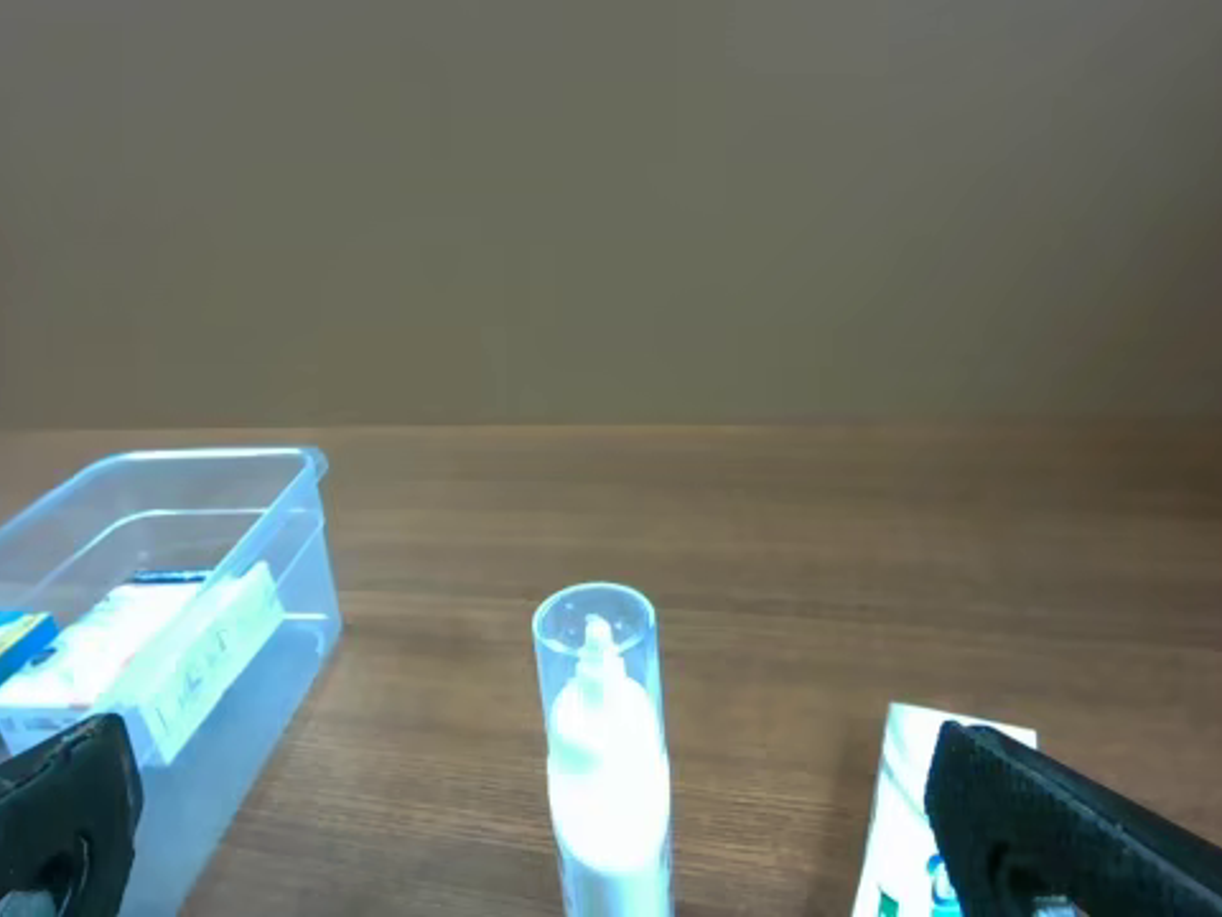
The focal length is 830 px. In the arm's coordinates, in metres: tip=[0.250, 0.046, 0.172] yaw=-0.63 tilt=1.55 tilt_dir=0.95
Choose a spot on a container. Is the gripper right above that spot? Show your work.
Container: at (215, 510)
Spot straight below the gripper: below the image
Offset right in the image ≈ -0.188 m
Offset up in the image ≈ 0.294 m
Image right, in the arm's axes = (cos(yaw), sin(yaw)) = (cos(-0.63), sin(-0.63)) = (0.808, -0.589)
Image up, in the arm's axes = (-sin(yaw), cos(yaw)) = (0.589, 0.808)
Move = offset right × image right + offset up × image up = -0.188 × (0.808, -0.589) + 0.294 × (0.589, 0.808) = (0.021, 0.348) m
Target = tip + move = (0.250, 0.046) + (0.021, 0.348) = (0.271, 0.394) m
Length of the move = √(0.021² + 0.348²) = 0.349 m
Lined up (within 0.02 m)? 0.349 ≥ 0.02, so no
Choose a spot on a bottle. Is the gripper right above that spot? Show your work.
Bottle: at (594, 620)
Spot straight below the gripper: below the image
Offset right in the image ≈ 0.004 m
Offset up in the image ≈ 0.088 m
Image right, in the arm's axes = (cos(yaw), sin(yaw)) = (cos(-0.63), sin(-0.63)) = (0.808, -0.589)
Image up, in the arm's axes = (-sin(yaw), cos(yaw)) = (0.589, 0.808)
Move = offset right × image right + offset up × image up = 0.004 × (0.808, -0.589) + 0.088 × (0.589, 0.808) = (0.055, 0.069) m
Target = tip + move = (0.250, 0.046) + (0.055, 0.069) = (0.305, 0.115) m
Length of the move = √(0.055² + 0.069²) = 0.088 m
Lined up (within 0.02 m)? 0.088 ≥ 0.02, so no
